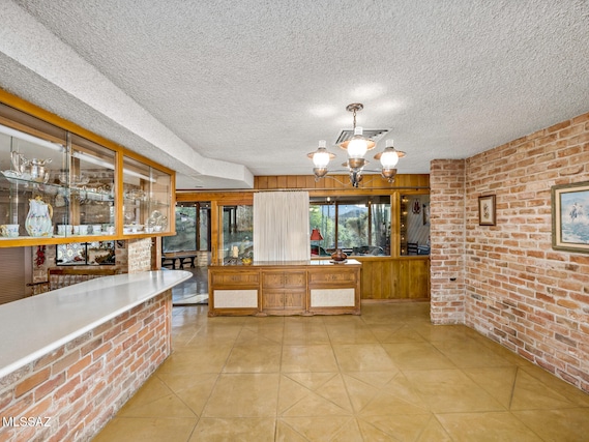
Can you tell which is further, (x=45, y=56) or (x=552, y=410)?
(x=552, y=410)

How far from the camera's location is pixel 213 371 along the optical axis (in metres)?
2.82

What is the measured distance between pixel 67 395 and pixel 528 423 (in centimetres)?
326

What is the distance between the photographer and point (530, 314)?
9.69ft

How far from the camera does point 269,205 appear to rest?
525 cm

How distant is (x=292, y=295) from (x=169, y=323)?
197 cm

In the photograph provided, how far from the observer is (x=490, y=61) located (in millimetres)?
1581

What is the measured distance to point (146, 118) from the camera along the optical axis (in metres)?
2.21

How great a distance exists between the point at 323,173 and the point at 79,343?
2.20m

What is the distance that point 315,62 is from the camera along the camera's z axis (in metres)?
1.55

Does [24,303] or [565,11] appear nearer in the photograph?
[565,11]

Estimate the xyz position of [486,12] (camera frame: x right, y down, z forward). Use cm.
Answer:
(85, -92, 122)

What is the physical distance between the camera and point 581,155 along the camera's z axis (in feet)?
8.12

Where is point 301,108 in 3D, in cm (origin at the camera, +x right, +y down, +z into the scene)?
(6, -90, 217)

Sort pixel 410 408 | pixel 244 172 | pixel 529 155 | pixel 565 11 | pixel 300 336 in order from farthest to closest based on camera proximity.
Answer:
pixel 244 172 → pixel 300 336 → pixel 529 155 → pixel 410 408 → pixel 565 11

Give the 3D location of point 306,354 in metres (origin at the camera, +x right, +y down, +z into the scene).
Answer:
(0.14, 1.55, 3.17)

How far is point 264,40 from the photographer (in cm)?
137

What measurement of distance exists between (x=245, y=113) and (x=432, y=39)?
4.68 ft

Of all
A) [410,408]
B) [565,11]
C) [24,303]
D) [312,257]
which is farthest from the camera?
[312,257]

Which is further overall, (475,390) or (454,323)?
(454,323)

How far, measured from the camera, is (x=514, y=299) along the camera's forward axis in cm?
315

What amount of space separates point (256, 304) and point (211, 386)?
199 centimetres

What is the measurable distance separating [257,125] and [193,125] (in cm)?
60
